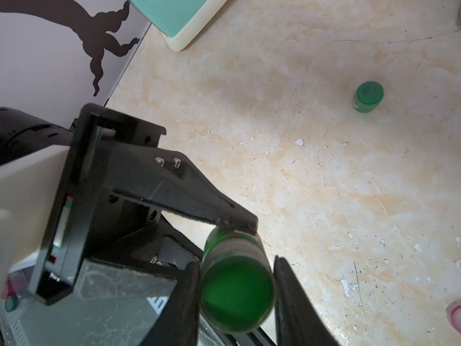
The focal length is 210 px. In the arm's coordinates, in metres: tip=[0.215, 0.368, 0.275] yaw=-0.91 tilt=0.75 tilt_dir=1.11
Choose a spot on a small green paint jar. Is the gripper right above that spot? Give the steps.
Small green paint jar: pixel (368, 95)
Going straight down, the gripper lands at: (235, 271)
Gap right in the image ≈ 0.110 m
Gap up in the image ≈ 0.161 m
Image right, in the arm's axes = (cos(yaw), sin(yaw)) = (cos(-0.91), sin(-0.91)) = (0.614, -0.790)
Image up, in the arm's axes = (-sin(yaw), cos(yaw)) = (0.790, 0.614)
Move = gap right × image right + gap up × image up = 0.110 × (0.614, -0.790) + 0.161 × (0.790, 0.614) = (0.195, 0.012) m
New position = tip + move = (0.215, 0.368) + (0.195, 0.012) = (0.410, 0.380) m
Length of the move = √(0.195² + 0.012²) = 0.195 m
Lined up (within 0.02 m)? 0.195 ≥ 0.02, so no
